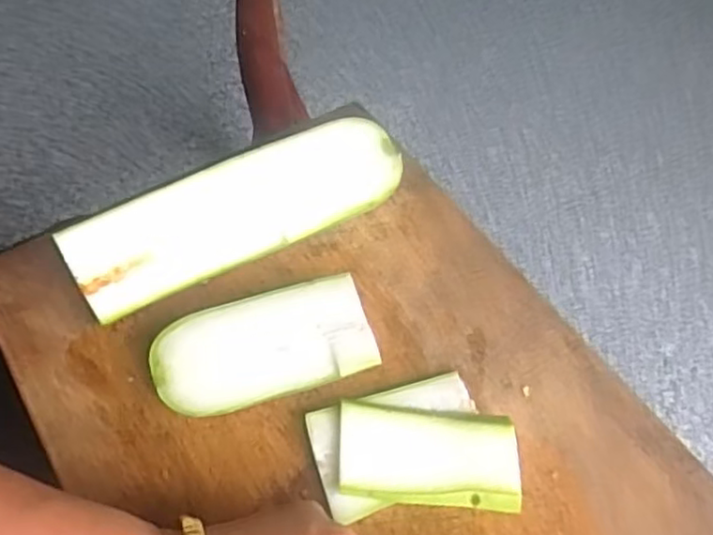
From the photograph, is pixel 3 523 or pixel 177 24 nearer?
pixel 3 523

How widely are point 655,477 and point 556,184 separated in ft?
2.397

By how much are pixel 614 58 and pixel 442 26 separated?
319 millimetres

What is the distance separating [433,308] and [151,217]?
18.0 centimetres

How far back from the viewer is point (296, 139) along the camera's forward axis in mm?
431

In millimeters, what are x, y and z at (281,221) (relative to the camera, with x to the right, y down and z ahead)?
(-45, -27, 409)

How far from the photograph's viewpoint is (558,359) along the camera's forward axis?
41.5 cm

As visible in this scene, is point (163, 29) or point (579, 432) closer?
point (579, 432)

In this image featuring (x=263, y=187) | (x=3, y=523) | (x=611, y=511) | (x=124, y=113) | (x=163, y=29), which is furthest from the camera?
(x=163, y=29)

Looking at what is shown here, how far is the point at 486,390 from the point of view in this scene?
400mm

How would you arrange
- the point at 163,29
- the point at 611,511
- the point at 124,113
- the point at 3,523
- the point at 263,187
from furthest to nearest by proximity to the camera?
the point at 163,29 > the point at 124,113 > the point at 263,187 > the point at 611,511 > the point at 3,523

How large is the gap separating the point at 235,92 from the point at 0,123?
1.185ft

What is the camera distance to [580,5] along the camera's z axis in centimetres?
134.0

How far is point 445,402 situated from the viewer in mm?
385

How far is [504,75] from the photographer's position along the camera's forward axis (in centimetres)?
120.8

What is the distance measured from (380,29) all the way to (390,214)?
87.7 centimetres

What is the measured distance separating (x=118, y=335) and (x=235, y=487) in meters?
0.116

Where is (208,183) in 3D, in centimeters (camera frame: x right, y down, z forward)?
(-8.9, -5.1, 41.0)

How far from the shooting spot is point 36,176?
976mm

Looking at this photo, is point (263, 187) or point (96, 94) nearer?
point (263, 187)

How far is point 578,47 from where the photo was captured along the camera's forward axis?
4.166ft

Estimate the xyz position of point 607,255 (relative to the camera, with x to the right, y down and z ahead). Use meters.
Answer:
(0.359, -0.017, 0.983)

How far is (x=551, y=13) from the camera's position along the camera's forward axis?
52.40 inches
